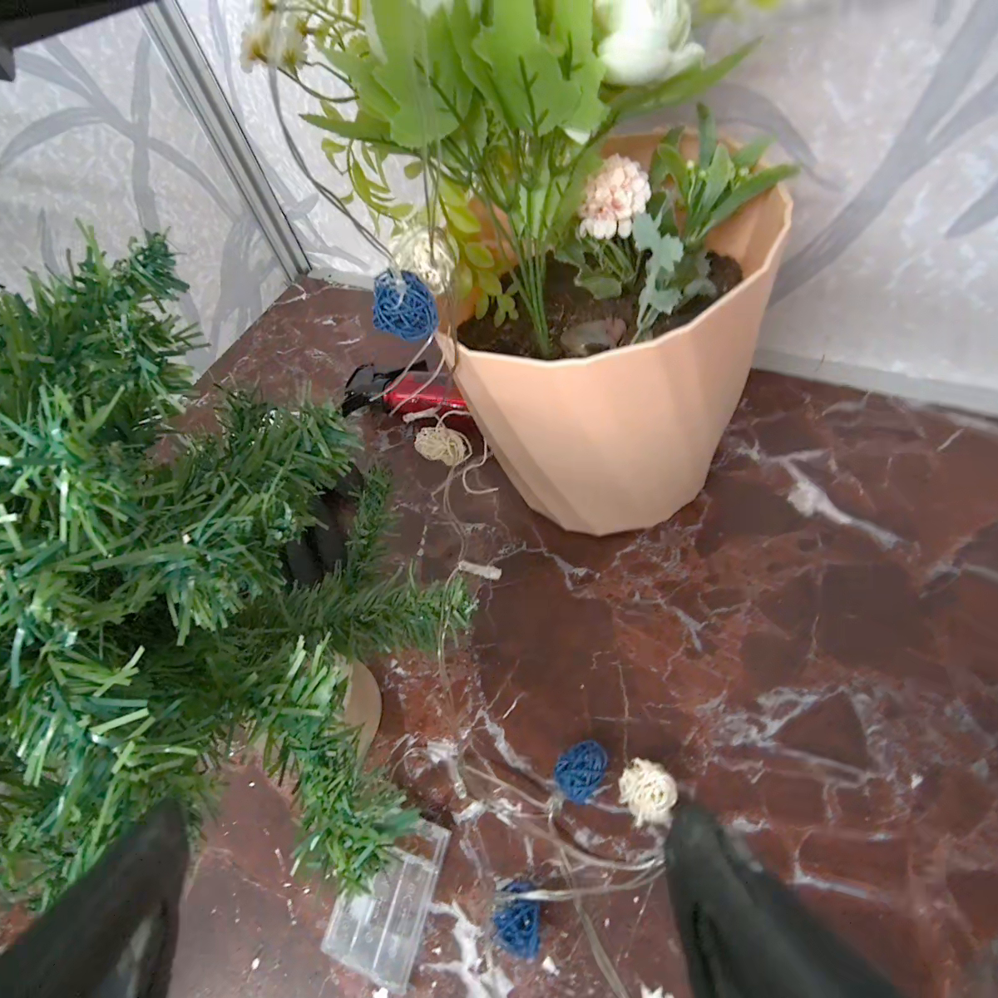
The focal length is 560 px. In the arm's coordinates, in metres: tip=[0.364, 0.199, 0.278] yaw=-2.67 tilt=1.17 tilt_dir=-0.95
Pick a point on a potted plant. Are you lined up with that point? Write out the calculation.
Potted plant: at (598, 244)
Spot straight below the gripper: (596, 940)
Error right in the picture ≈ 0.074 m
Error up in the picture ≈ 0.300 m
Picture right, in the arm's axes = (cos(yaw), sin(yaw)) = (cos(-2.67), sin(-2.67)) = (-0.891, -0.454)
Picture up, in the arm's axes = (-sin(yaw), cos(yaw)) = (0.454, -0.891)
Move = error right · picture right + error up · picture up = 0.074 · (-0.891, -0.454) + 0.300 · (0.454, -0.891) = (0.070, -0.301) m
Goal = tip + move = (0.364, 0.199) + (0.070, -0.301) = (0.434, -0.102) m
Distance to move = √(0.070² + (-0.301)²) = 0.309 m
Lined up (within 0.02 m)? 0.309 ≥ 0.02, so no
